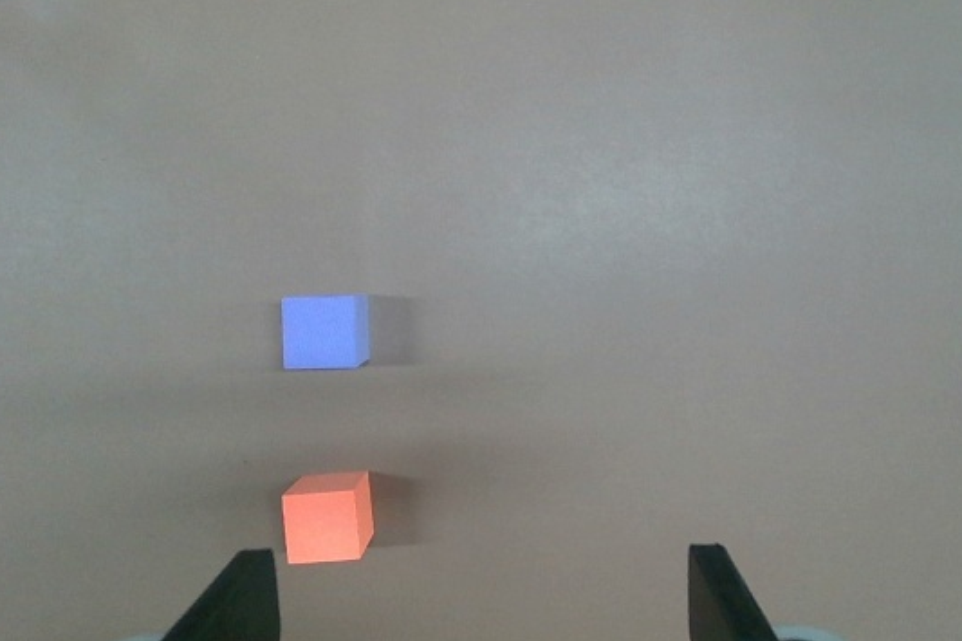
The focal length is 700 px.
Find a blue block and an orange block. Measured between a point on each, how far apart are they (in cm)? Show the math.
Blue block: at (322, 327), depth ≈ 57.8 cm
Orange block: at (327, 508), depth ≈ 59.0 cm
Gap across the image ≈ 15.3 cm
Depth gap = 59.0 − 57.8 = 1.2 cm
Total distance = √(gap across the image² + depth gap²) = √(15.3² + 1.2²) = 15.3 cm
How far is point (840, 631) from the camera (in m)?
0.670
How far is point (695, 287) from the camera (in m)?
0.648
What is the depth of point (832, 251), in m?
0.649
